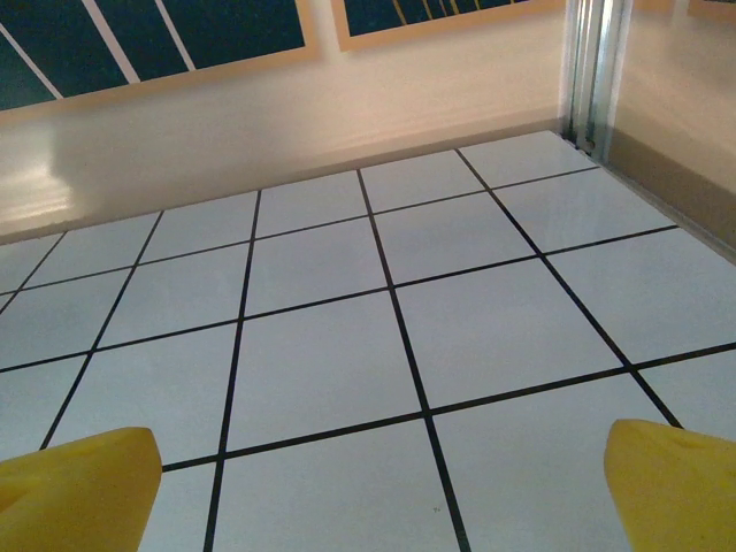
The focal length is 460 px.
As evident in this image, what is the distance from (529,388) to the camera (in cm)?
21.8

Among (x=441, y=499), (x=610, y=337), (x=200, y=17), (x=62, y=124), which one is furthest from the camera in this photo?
(x=62, y=124)

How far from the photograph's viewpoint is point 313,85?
436mm

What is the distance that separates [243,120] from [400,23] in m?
0.175

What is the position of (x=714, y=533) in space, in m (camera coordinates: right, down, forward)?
(0.049, 0.036, 0.064)

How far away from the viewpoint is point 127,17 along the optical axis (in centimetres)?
39.0

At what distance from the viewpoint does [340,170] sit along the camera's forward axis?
484 millimetres

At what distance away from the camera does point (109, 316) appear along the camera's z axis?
0.326 meters

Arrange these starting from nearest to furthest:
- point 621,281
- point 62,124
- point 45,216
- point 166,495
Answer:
point 166,495 → point 621,281 → point 62,124 → point 45,216

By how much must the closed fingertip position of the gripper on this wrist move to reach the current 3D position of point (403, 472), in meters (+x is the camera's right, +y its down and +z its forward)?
(0.013, 0.048, 0.102)

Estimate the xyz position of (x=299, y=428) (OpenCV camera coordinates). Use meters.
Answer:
(-0.033, 0.072, 0.221)

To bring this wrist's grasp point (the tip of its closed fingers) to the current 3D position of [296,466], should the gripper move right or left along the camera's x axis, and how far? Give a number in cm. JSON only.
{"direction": "left", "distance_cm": 3.4}

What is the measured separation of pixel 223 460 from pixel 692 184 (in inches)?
15.88

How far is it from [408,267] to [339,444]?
0.457ft

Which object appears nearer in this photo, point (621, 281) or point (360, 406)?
point (360, 406)

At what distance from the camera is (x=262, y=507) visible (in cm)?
19.2

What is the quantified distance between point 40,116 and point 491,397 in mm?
471

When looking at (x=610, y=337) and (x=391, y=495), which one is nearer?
(x=391, y=495)

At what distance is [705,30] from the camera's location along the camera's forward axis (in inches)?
13.06

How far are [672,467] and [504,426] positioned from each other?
137mm

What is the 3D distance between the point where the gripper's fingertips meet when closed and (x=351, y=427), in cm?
13.0

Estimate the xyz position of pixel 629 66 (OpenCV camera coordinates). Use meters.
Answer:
(0.243, -0.199, 0.416)

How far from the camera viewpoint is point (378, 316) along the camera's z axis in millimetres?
277

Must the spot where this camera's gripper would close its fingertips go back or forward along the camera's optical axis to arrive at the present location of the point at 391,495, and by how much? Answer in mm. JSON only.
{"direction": "forward", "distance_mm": 94}

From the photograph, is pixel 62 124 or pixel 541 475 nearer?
pixel 541 475

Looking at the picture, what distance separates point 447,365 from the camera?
9.38 inches

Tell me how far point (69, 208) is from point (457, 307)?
42.9 cm
